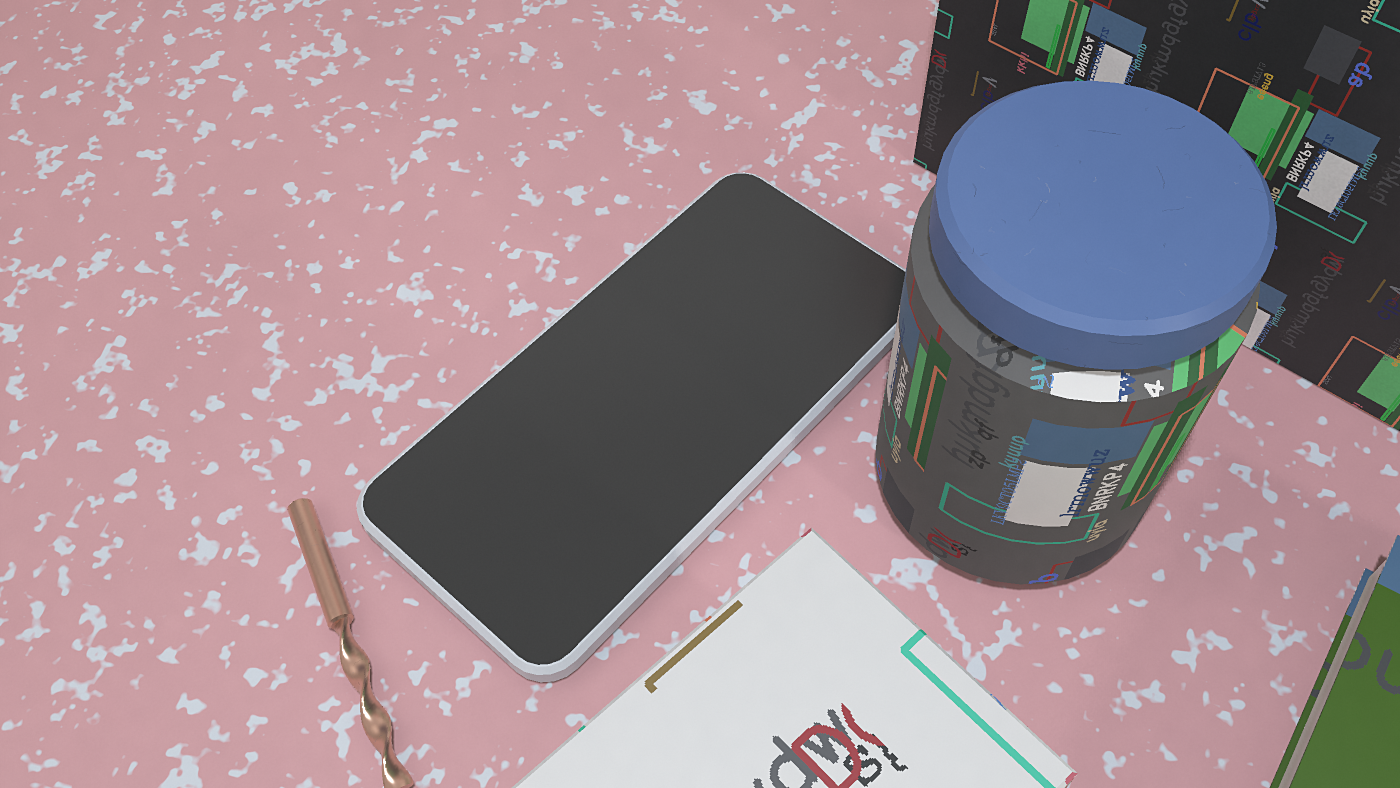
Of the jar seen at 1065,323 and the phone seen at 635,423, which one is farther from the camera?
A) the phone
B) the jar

A) the phone

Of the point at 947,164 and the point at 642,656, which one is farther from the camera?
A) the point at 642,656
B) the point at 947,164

A) the point at 642,656

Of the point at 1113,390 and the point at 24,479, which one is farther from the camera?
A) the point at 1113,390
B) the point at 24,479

B) the point at 24,479

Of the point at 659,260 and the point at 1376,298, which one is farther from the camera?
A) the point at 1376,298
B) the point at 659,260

B) the point at 659,260

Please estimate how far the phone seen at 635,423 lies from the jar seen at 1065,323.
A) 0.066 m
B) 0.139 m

B) 0.139 m

